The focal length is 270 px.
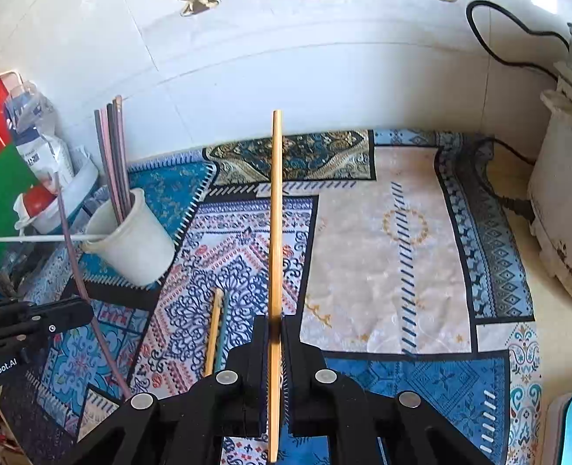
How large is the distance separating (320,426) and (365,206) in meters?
0.282

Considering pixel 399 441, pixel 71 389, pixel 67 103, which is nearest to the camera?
pixel 399 441

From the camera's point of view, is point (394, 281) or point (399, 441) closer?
point (399, 441)

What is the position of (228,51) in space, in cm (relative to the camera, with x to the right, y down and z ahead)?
(-7.0, -23.6, 28.7)

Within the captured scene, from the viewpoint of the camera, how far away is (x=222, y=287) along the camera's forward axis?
0.933 feet

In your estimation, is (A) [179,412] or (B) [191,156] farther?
(B) [191,156]

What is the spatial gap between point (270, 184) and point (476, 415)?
369 millimetres

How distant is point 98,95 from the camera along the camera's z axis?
0.344 meters

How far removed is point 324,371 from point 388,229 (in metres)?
0.242

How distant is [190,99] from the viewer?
13.76 inches

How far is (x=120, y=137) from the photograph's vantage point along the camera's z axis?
268mm

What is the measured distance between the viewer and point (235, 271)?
0.293 m

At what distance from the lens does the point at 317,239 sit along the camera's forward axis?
0.300 metres

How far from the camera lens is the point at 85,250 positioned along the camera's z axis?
0.798ft

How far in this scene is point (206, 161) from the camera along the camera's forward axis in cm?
41.0

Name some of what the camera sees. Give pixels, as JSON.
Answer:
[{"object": "light wooden chopstick", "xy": [277, 213]}]

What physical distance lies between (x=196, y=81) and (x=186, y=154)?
121 millimetres

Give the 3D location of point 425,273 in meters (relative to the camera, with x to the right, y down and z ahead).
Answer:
(0.142, 0.038, 0.246)
